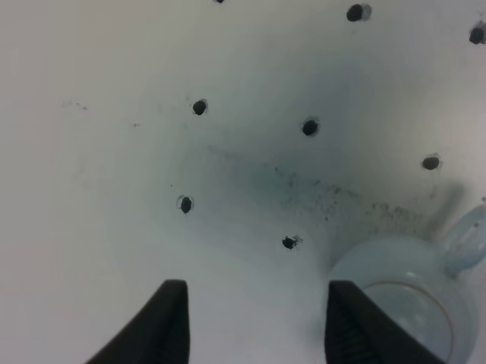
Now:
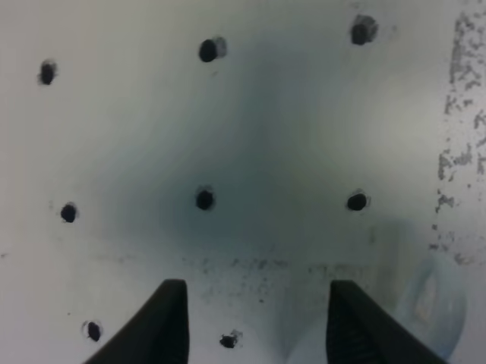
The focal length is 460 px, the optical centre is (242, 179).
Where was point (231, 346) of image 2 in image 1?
[290, 247]
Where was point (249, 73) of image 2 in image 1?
[383, 37]
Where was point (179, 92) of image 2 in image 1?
[319, 38]
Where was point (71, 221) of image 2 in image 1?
[199, 114]
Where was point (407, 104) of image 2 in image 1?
out of view
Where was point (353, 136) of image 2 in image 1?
[448, 109]
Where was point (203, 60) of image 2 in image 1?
[349, 19]
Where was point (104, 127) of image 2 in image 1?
[248, 49]
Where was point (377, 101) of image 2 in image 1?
[477, 88]
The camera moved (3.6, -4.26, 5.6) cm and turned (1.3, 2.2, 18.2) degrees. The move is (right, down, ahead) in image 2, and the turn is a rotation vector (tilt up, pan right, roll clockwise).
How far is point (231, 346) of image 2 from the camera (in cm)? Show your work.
Same point in image 1: (290, 247)
Lens distortion: small
Corrected for the turn = (290, 247) rotated by (-1.3, -2.2, -18.2) degrees = (293, 242)
Disparity in y = 242 - 346 = -104 px
Pixels from centre = 242 - 179 = 63 px
Depth = (focal length × move down - pixels from centre × move ahead) / disparity = (460 × (-4.26) - 63 × 5.6) / (-104) = (-1959.6 - 352.8) / (-104) = -2312.4 / (-104) = 22.2 cm
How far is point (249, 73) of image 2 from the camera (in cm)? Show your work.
Same point in image 1: (383, 37)
Lens distortion: small
Corrected for the turn = (383, 37) rotated by (-1.3, -2.2, -18.2) degrees = (315, 16)
Disparity in x = 315 - 249 = 66 px
Pixels from centre = 315 - 242 = 73 px
Depth = (focal length × move right - pixels from centre × move ahead) / disparity = (460 × 3.6 - 73 × 5.6) / 66 = (1656 - 408.8) / 66 = 1247.2 / 66 = 18.9 cm
